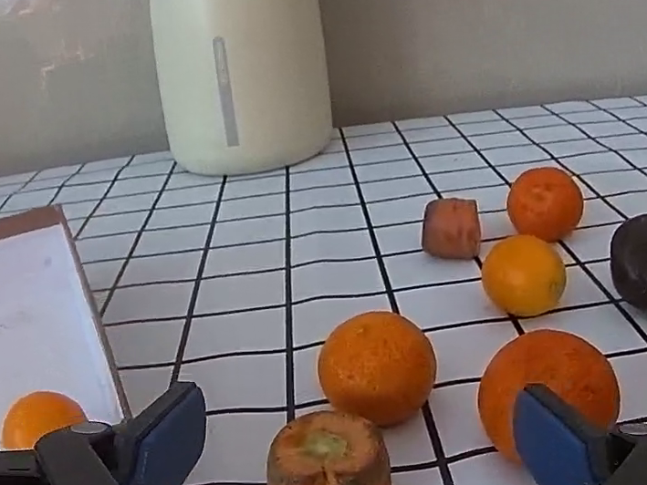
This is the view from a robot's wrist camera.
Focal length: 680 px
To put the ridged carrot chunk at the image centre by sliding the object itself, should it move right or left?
left
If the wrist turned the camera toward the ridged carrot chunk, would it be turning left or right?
right
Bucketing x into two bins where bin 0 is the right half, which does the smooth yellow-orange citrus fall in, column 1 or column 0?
column 0
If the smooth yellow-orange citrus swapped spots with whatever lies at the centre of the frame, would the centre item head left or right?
right
